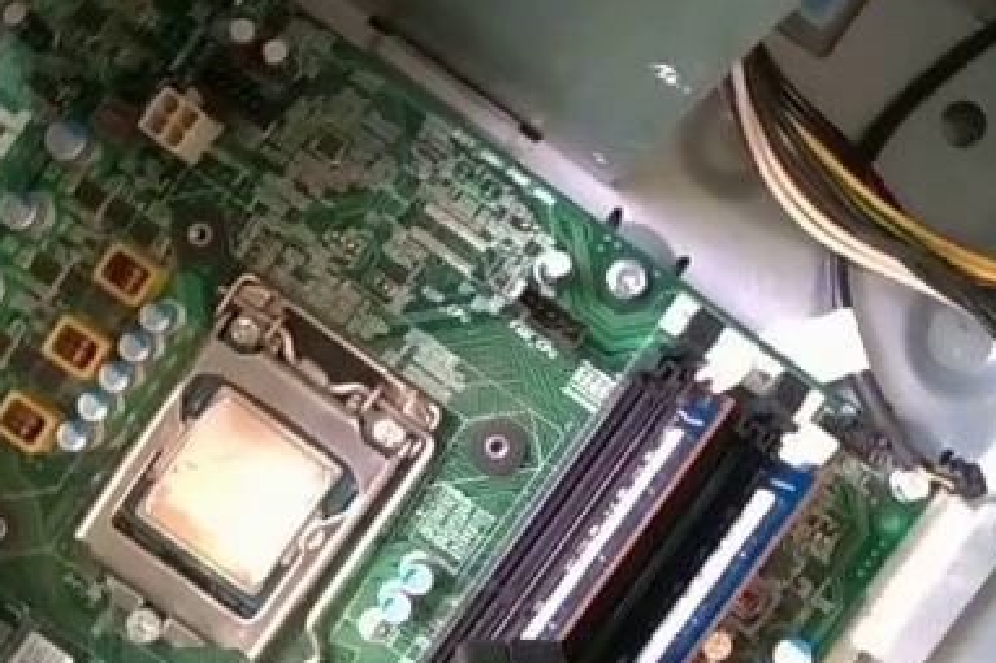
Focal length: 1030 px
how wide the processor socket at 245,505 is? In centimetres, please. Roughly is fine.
roughly 5 cm

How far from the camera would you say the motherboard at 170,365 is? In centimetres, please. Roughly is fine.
Roughly 21 cm.

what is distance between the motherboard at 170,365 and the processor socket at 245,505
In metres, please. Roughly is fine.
Roughly 0.03 m in a straight line.

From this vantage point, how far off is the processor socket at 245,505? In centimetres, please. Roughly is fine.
21 cm from the camera.

